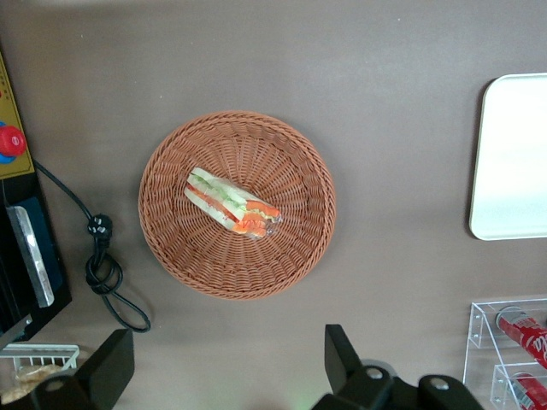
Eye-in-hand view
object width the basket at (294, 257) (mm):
294
